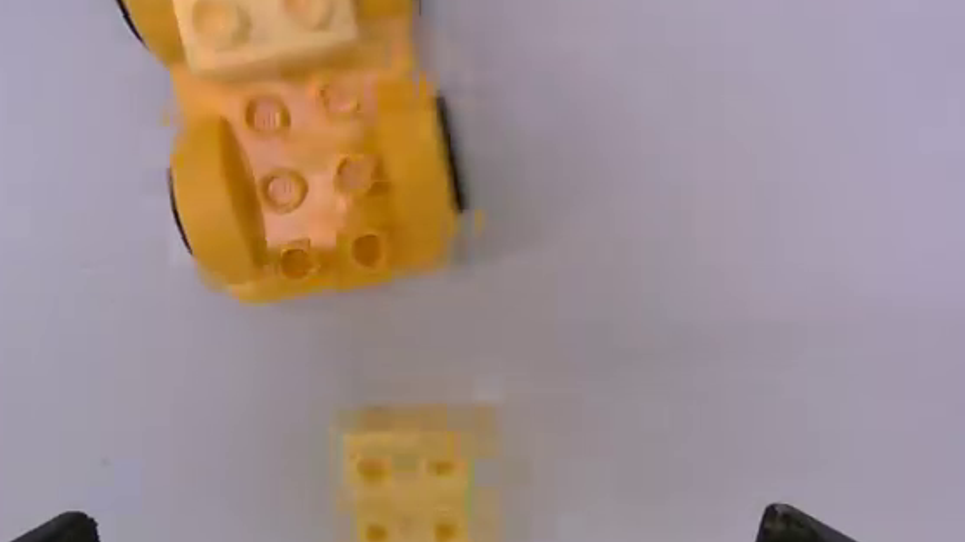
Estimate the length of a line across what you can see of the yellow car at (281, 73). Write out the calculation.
True size ≈ 4.6 cm
Edges: (177, 94), (415, 47)
Size in the image = √((415 − 177)² + (94 − 47)²) = 243 px
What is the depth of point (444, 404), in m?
0.170
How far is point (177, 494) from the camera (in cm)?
17.6
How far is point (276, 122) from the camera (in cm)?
13.1
